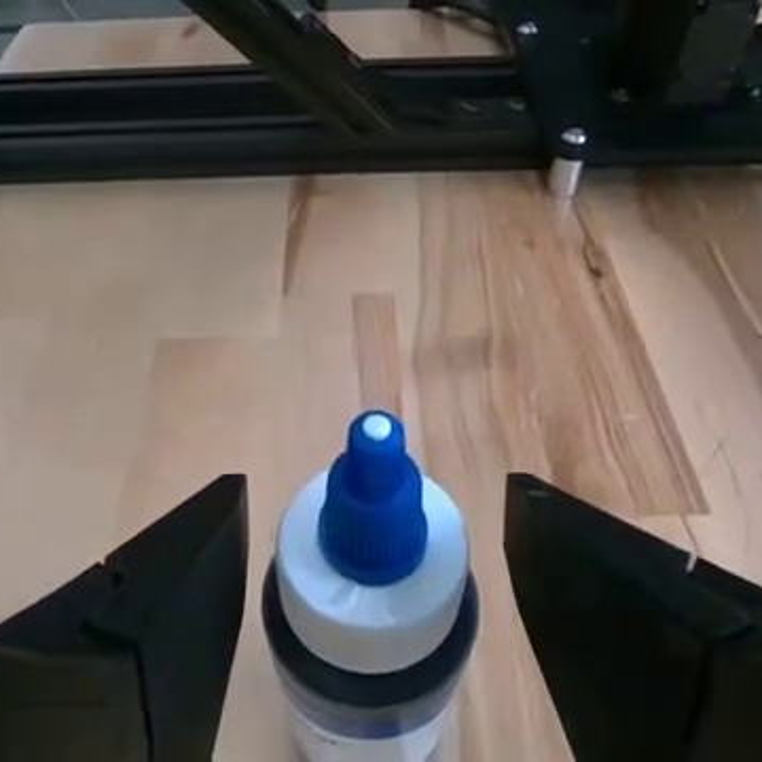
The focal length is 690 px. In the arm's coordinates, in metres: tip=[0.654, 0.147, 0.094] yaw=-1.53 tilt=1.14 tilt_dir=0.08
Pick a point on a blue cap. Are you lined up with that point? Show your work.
Blue cap: at (375, 528)
Where the gripper would land if lowered vertically: (390, 700)
Offset right in the image ≈ -0.002 m
Offset up in the image ≈ -0.017 m (measured in the arm's xy plane; from this camera angle, the point appears above the landing spot)
Image right, in the arm's axes = (cos(yaw), sin(yaw)) = (cos(-1.53), sin(-1.53)) = (0.041, -0.999)
Image up, in the arm's axes = (-sin(yaw), cos(yaw)) = (0.999, 0.041)
Move = offset right * image right + offset up * image up = -0.002 * (0.041, -0.999) + (-0.017) * (0.999, 0.041) = (-0.017, 0.001) m
Target = tip + move = (0.654, 0.147) + (-0.017, 0.001) = (0.637, 0.148) m
Distance to move = sqrt((-0.017)^2 + 0.001^2) = 0.017 m
Lined up (within 0.02 m)? 0.017 < 0.02, so yes
